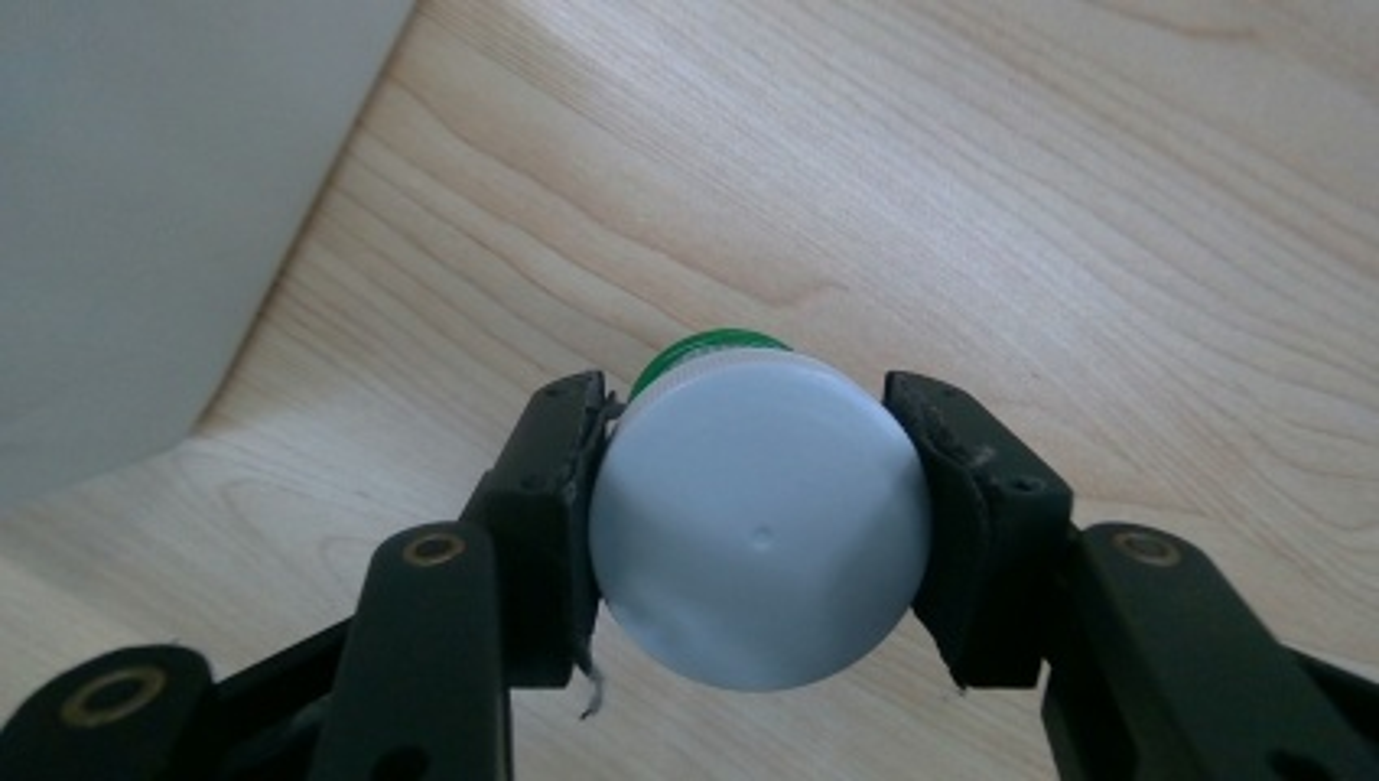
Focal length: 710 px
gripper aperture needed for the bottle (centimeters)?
approx. 4.0 centimetres
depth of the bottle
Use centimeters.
approx. 8.4 centimetres
